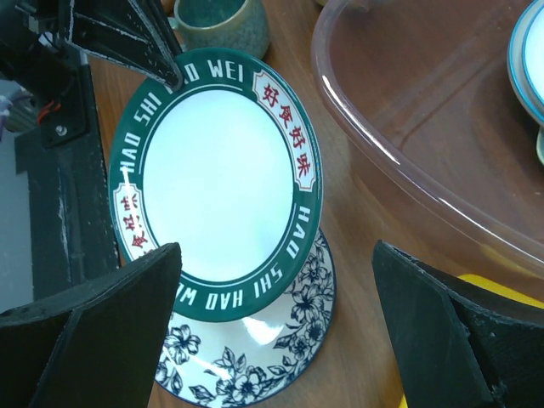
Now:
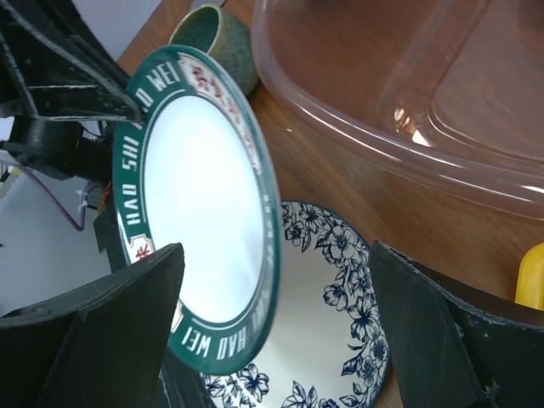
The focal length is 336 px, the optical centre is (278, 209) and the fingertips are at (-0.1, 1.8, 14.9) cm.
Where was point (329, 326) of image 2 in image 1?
[270, 305]
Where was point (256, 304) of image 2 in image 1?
[260, 276]
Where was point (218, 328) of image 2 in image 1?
[207, 285]
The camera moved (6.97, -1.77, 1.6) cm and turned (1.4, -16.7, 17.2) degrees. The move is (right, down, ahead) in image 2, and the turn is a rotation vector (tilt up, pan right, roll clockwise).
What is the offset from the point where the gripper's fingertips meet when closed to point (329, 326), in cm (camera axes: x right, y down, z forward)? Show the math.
Match in image 1: (270, 305)
Lens distortion: small
Corrected for the turn = (270, 305) rotated by (-1.4, 16.7, -17.2) degrees = (401, 302)
Shift in x = 401 - 329 = 72 px
Pixels from centre = 401 - 278 = 123 px
Depth = (focal length × move right - pixels from centre × move ahead) / shift = (336 × 6.97 - 123 × 1.6) / 72 = (2341.92 - 196.8) / 72 = 2145.12 / 72 = 29.8 cm
Right of the camera ≈ 4.5 cm
Down from the camera ≈ 10.5 cm
Offset = (right, down, depth) - fingertips = (4.5, 10.5, 29.8) - (-0.1, 1.8, 14.9) = (4.6, 8.7, 14.9) cm
Between the fingers? no
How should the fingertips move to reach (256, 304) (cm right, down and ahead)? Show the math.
Match in image 1: (260, 276)
Lens distortion: small
Corrected for the turn = (260, 276) rotated by (-1.4, 16.7, -17.2) degrees = (381, 274)
Shift in x = 381 - 256 = 125 px
Pixels from centre = 381 - 278 = 103 px
Depth = (focal length × move right - pixels from centre × move ahead) / shift = (336 × 6.97 - 103 × 1.6) / 125 = (2341.92 - 164.8) / 125 = 2177.12 / 125 = 17.4 cm
Right of the camera = (x - centre x) × depth / focal length = (256 - 278) × 17.4 / 336 = -1.1 cm
Down from the camera = (y - centre y) × depth / focal length = (304 - 209) × 17.4 / 336 = 4.9 cm
Offset = (right, down, depth) - fingertips = (-1.1, 4.9, 17.4) - (-0.1, 1.8, 14.9) = (-1.0, 3.1, 2.5) cm
Between the fingers? no
